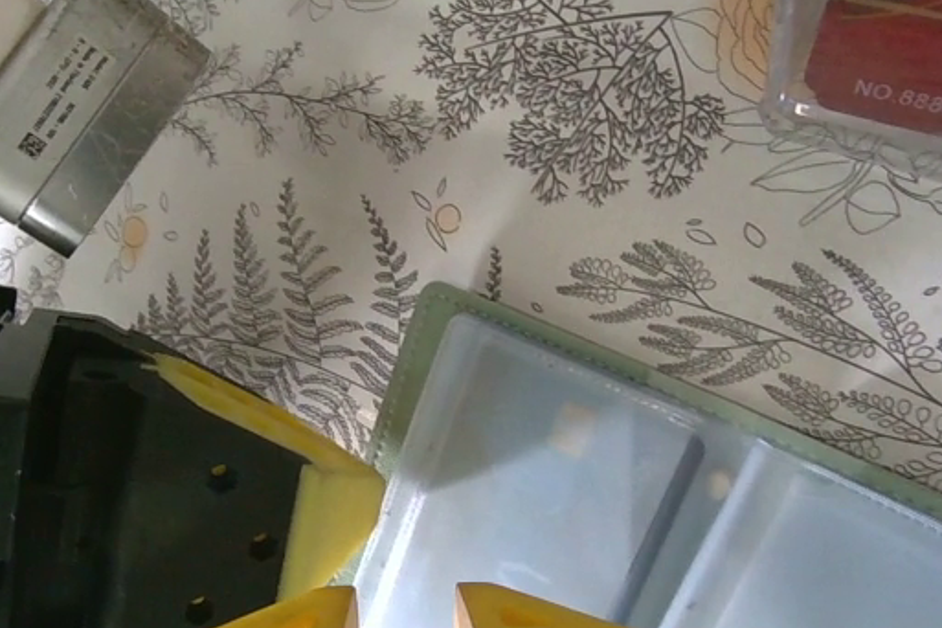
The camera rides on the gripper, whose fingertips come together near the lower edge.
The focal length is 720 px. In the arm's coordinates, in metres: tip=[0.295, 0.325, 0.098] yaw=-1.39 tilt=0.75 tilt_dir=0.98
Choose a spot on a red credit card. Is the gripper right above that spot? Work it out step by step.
Red credit card: pixel (897, 48)
Spot straight below the gripper: (591, 524)
Error right in the image ≈ 0.058 m
Error up in the image ≈ 0.085 m
Image right, in the arm's axes = (cos(yaw), sin(yaw)) = (cos(-1.39), sin(-1.39)) = (0.180, -0.984)
Image up, in the arm's axes = (-sin(yaw), cos(yaw)) = (0.984, 0.180)
Move = error right × image right + error up × image up = 0.058 × (0.180, -0.984) + 0.085 × (0.984, 0.180) = (0.094, -0.042) m
Target = tip + move = (0.295, 0.325) + (0.094, -0.042) = (0.389, 0.283) m
Distance to move = √(0.094² + (-0.042)²) = 0.103 m
Lined up (within 0.02 m)? 0.103 ≥ 0.02, so no
